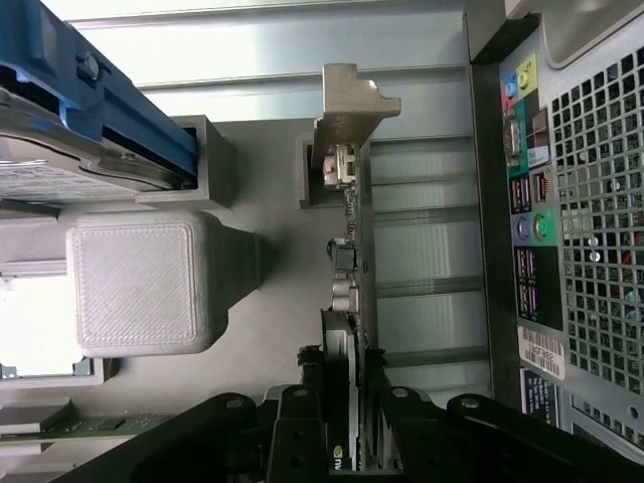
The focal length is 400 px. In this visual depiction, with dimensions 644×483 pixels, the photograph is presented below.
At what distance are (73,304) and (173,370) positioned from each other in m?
0.15

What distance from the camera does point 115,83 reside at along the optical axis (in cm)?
10.3

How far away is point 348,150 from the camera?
5.61 inches

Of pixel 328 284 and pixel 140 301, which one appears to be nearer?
pixel 140 301

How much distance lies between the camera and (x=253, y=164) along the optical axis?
0.21 meters

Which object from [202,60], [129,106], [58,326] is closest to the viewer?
[129,106]

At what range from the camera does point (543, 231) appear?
0.18 m

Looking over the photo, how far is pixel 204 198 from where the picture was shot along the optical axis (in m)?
0.17

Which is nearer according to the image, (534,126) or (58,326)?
(534,126)

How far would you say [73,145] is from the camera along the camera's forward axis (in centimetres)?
10.1

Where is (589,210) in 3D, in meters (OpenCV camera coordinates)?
(0.100, -0.013, 0.147)

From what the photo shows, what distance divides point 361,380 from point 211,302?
3.02 inches

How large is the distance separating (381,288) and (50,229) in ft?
0.60

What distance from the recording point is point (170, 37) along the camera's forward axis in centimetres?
22.0

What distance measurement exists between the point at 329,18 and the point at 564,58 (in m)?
0.12

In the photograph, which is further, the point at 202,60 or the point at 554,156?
the point at 202,60

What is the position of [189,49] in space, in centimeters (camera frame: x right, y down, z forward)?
(-7.4, -11.0, 22.0)

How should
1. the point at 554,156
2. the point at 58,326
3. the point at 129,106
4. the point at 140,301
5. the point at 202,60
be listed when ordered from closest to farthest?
the point at 140,301, the point at 129,106, the point at 554,156, the point at 58,326, the point at 202,60

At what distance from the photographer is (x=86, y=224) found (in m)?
0.08

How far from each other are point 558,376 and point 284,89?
19.7cm

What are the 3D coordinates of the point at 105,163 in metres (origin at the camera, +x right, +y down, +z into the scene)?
(-0.067, -0.026, 0.122)

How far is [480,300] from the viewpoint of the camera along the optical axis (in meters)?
0.22
